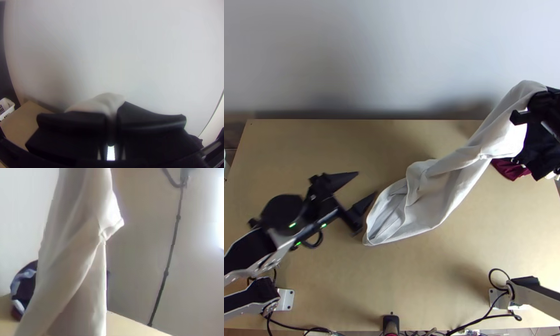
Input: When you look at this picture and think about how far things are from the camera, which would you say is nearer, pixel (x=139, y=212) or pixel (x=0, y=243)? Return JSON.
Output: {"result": "pixel (x=0, y=243)"}
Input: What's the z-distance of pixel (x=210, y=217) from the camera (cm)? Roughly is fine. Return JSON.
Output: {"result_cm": 187}
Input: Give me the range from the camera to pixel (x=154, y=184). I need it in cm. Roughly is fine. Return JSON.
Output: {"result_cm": 196}
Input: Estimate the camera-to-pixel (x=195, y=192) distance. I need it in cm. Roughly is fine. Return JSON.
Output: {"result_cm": 190}
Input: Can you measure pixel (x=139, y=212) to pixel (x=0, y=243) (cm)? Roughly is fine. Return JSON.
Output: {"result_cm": 138}
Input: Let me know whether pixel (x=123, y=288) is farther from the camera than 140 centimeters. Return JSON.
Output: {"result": true}
